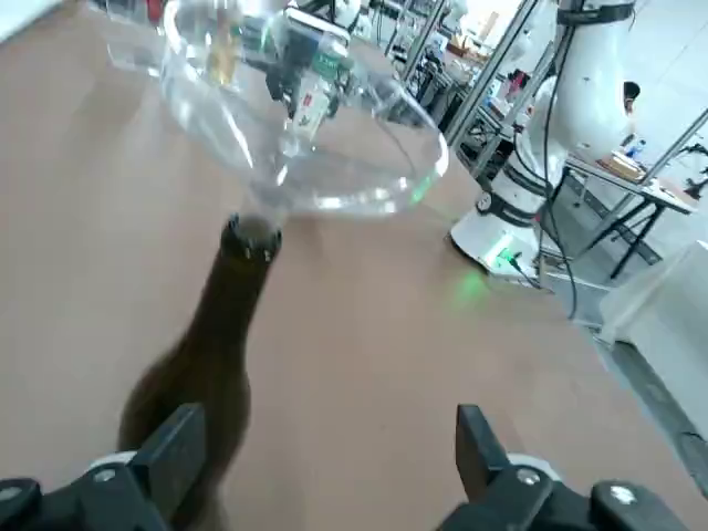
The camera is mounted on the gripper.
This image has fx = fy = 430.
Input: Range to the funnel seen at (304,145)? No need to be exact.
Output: 0.19 m
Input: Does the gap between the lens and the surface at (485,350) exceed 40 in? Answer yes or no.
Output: no
